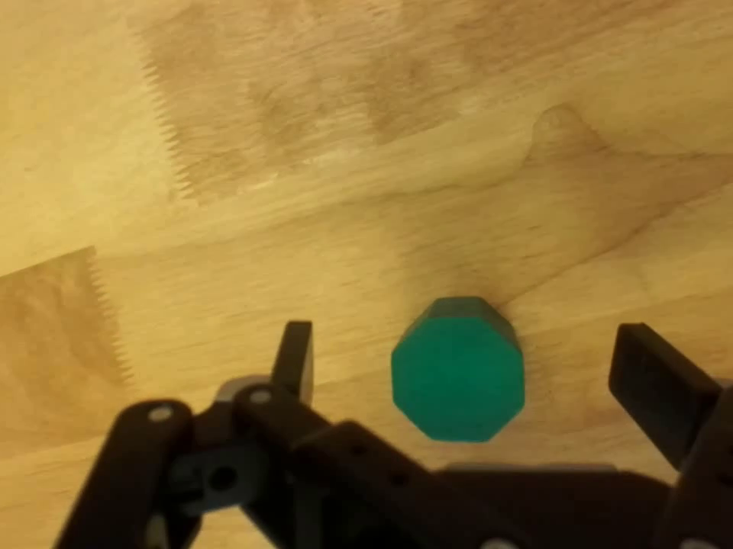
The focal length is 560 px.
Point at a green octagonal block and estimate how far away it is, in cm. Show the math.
Position in the image: (457, 359)
Opposite edges: (413, 324), (509, 420)
Apparent size = sqrt((509 - 413)^2 + (420 - 324)^2) = 136 px
Physical size: about 3.8 cm
Depth = focal length * physical size / apparent size = 560 * 3.8 / 136 = 15.6 cm
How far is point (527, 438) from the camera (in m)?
0.19
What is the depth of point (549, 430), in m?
0.19
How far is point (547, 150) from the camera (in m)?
0.18
